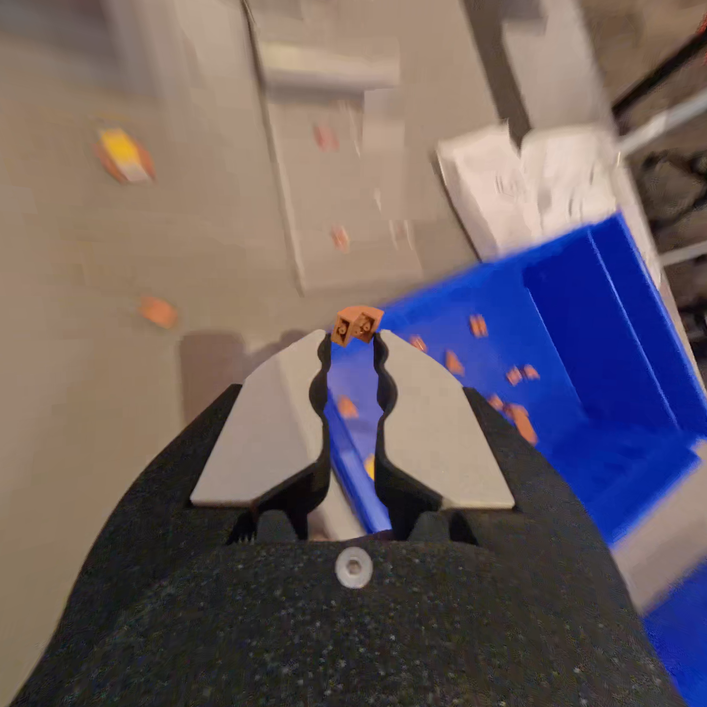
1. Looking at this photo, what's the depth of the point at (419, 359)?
Around 10.8 cm.
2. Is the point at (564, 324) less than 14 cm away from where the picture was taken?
No.
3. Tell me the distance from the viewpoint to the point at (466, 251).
Around 33.2 cm.
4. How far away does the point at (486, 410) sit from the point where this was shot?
Around 8.7 cm.
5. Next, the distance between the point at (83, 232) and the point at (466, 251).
Around 34.6 cm.
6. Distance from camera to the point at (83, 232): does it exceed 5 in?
Yes.
